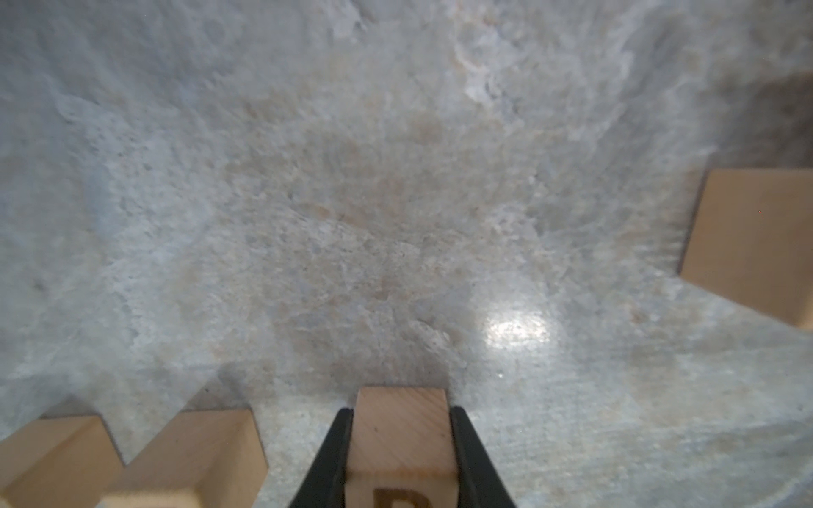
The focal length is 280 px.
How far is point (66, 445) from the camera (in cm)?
10.0
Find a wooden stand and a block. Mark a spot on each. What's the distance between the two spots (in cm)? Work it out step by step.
Wooden stand: pixel (201, 466), depth ≈ 8.6 cm
Block: pixel (402, 462), depth ≈ 7.4 cm
Gap in the image plane ≈ 6.1 cm
Depth gap = 8.6 - 7.4 = 1.2 cm
Straight-line distance = √(gap in the image plane² + depth gap²) = √(6.1² + 1.2²) = 6.2 cm
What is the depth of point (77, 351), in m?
0.10
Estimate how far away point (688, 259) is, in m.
0.08
